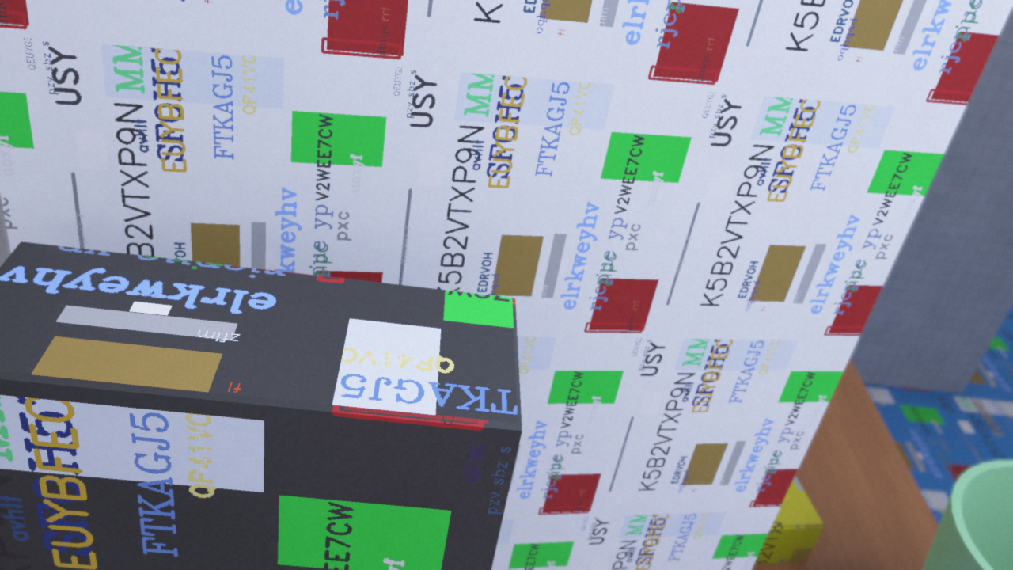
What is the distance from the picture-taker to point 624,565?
270mm

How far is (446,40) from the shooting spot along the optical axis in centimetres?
16.8

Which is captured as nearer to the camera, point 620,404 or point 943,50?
point 943,50

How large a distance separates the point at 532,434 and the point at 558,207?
66mm

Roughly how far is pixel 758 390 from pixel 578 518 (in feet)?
0.199

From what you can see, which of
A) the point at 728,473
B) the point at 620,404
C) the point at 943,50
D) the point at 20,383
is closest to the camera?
the point at 20,383

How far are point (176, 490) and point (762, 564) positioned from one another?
0.960 ft

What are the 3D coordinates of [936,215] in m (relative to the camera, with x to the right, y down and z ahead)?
(0.665, -0.107, 1.421)

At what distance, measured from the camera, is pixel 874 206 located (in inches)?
8.21

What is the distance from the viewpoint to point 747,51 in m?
0.180

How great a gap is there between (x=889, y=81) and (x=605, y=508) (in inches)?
5.19

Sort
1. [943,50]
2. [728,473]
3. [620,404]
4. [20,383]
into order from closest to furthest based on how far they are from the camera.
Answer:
[20,383] → [943,50] → [620,404] → [728,473]

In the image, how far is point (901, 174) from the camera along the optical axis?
0.671ft

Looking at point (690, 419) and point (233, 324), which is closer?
point (233, 324)

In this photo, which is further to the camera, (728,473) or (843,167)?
(728,473)

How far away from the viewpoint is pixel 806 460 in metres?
0.438

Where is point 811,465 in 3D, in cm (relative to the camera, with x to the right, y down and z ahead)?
(14.5, 8.5, 43.6)

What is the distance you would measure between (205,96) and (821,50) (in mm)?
119

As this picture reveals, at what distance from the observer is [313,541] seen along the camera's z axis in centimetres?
15.7

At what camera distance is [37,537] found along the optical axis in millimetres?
155

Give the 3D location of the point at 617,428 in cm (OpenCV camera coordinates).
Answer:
(2.8, 3.7, 23.6)

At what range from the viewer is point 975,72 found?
0.632ft

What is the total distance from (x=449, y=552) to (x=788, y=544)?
0.257m
